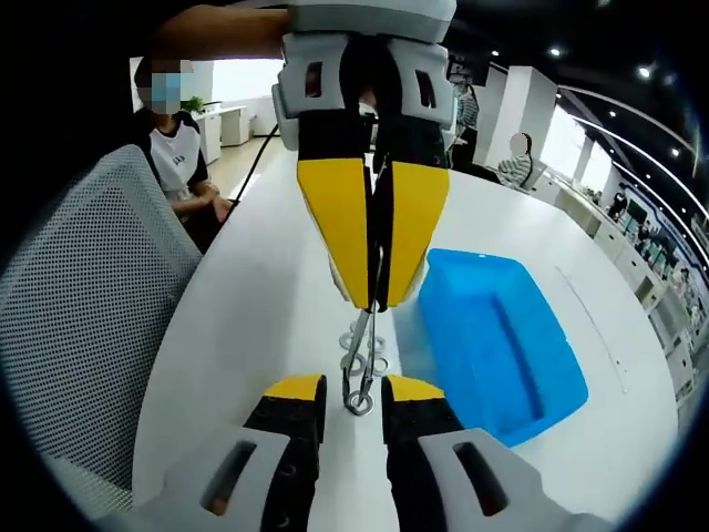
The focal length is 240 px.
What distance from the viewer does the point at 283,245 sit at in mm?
257

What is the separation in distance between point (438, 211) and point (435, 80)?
6.6cm

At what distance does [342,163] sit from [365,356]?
145mm

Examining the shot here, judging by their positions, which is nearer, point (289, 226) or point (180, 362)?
point (180, 362)

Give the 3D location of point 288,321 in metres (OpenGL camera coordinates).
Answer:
(-0.056, -0.042, -0.185)

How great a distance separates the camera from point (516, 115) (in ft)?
8.452

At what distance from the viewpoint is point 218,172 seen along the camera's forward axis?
2.288m

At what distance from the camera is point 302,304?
20.1cm

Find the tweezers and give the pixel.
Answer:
[370, 327]

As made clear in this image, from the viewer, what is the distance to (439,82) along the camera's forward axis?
0.240 ft

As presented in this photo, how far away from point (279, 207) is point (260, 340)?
0.707 feet

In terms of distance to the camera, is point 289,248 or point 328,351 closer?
point 328,351

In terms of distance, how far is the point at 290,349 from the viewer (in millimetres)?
167

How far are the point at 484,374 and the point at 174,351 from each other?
26.0cm

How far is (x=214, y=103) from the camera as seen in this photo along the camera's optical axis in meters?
2.700

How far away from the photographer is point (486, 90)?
2.775 meters

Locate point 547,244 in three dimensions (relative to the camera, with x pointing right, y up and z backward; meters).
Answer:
(0.436, 0.060, -0.399)

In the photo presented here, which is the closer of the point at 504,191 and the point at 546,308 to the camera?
the point at 546,308
